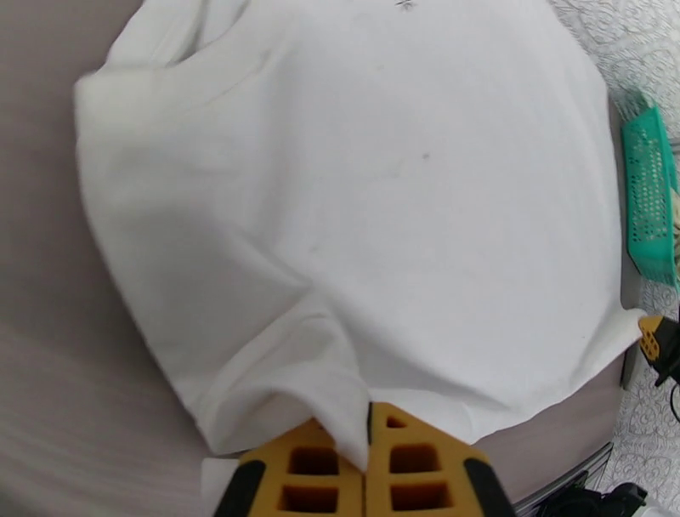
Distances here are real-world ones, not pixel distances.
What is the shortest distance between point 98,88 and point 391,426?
174 mm

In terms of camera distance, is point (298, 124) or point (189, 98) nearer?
point (189, 98)

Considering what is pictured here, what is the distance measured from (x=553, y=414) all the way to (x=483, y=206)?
279 mm

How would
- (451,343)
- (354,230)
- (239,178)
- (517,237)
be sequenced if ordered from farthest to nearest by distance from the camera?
(517,237), (451,343), (354,230), (239,178)

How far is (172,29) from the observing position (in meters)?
0.134

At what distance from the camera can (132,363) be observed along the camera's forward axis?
0.126 m

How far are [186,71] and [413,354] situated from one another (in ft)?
0.654

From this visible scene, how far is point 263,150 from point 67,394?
0.149m

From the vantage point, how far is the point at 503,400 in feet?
0.861

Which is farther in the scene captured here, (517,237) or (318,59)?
(517,237)

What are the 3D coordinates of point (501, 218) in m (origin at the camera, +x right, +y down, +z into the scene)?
(0.119, -0.026, 0.266)

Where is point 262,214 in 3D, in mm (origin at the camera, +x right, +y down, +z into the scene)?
(-41, -17, 162)

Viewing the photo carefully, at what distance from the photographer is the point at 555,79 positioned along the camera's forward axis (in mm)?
378

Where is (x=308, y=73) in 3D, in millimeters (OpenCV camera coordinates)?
(-23, -98, 177)

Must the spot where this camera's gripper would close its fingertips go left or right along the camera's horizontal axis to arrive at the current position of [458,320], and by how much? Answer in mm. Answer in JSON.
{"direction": "right", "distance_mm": 71}

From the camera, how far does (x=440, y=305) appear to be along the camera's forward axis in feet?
0.735

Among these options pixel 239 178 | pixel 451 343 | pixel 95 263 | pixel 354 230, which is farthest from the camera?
pixel 451 343

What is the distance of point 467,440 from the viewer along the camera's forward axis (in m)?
0.236

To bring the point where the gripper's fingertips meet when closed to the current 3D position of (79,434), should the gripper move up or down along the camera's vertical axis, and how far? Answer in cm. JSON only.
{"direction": "down", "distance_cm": 3.4}

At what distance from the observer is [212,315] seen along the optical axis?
0.147 metres

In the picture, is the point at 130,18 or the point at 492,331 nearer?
the point at 130,18

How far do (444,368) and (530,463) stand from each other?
0.235m

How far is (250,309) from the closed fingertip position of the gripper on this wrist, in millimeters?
83

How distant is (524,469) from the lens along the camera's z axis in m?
0.304

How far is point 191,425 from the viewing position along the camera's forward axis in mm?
138

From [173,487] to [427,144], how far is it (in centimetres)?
25.0

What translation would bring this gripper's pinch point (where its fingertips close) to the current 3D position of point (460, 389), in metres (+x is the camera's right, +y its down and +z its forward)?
(0.076, 0.049, 0.143)
